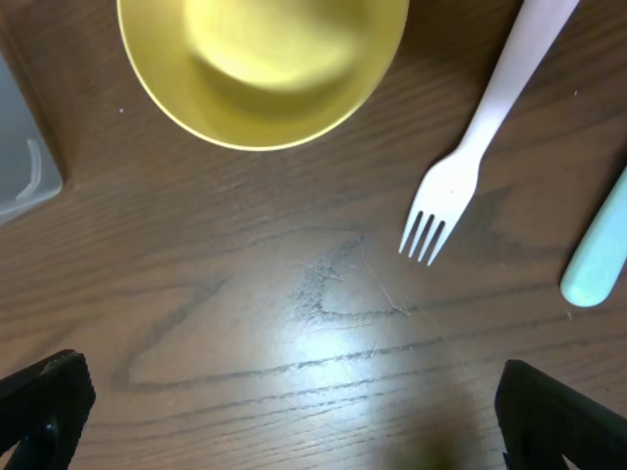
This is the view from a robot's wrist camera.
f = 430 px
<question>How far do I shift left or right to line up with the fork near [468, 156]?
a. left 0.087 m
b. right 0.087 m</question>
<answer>b</answer>
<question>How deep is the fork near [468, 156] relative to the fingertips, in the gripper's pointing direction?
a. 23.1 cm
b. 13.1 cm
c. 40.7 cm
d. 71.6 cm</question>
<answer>b</answer>
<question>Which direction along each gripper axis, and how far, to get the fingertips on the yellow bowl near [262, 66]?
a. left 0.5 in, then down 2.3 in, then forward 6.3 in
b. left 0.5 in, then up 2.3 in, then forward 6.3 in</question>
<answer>b</answer>
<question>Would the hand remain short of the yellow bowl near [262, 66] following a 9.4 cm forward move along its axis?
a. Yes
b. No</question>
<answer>a</answer>
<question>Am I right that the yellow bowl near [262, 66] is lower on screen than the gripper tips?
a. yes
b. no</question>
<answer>b</answer>
